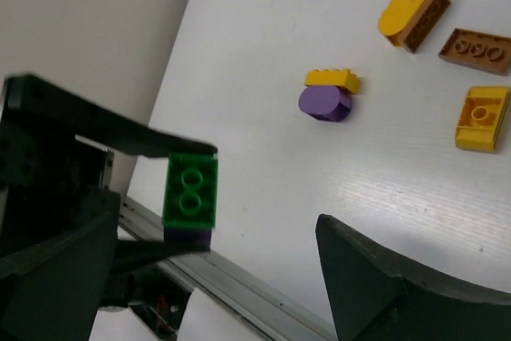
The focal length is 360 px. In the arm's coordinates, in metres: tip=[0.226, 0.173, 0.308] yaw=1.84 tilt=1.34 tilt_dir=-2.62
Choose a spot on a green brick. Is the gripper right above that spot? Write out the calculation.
Green brick: at (191, 174)
Spot straight below the gripper: (448, 271)
Gap right in the image ≈ -0.058 m
Gap up in the image ≈ 0.044 m
Image right, in the arm's axes = (cos(yaw), sin(yaw)) = (cos(1.84), sin(1.84)) = (-0.266, 0.964)
Image up, in the arm's axes = (-sin(yaw), cos(yaw)) = (-0.964, -0.266)
Move = gap right · image right + gap up · image up = -0.058 · (-0.266, 0.964) + 0.044 · (-0.964, -0.266) = (-0.027, -0.068) m
New position = tip + move = (0.226, 0.173) + (-0.027, -0.068) = (0.199, 0.105) m
Length of the move = √((-0.027)² + (-0.068)²) = 0.073 m
Lined up (within 0.02 m)? 0.073 ≥ 0.02, so no
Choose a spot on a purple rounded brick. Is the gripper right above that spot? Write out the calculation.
Purple rounded brick: at (324, 102)
Spot straight below the gripper: (448, 271)
Gap right in the image ≈ -0.090 m
Gap up in the image ≈ 0.211 m
Image right, in the arm's axes = (cos(yaw), sin(yaw)) = (cos(1.84), sin(1.84)) = (-0.266, 0.964)
Image up, in the arm's axes = (-sin(yaw), cos(yaw)) = (-0.964, -0.266)
Move = gap right · image right + gap up · image up = -0.090 · (-0.266, 0.964) + 0.211 · (-0.964, -0.266) = (-0.179, -0.143) m
New position = tip + move = (0.226, 0.173) + (-0.179, -0.143) = (0.047, 0.030) m
Length of the move = √((-0.179)² + (-0.143)²) = 0.229 m
Lined up (within 0.02 m)? 0.229 ≥ 0.02, so no
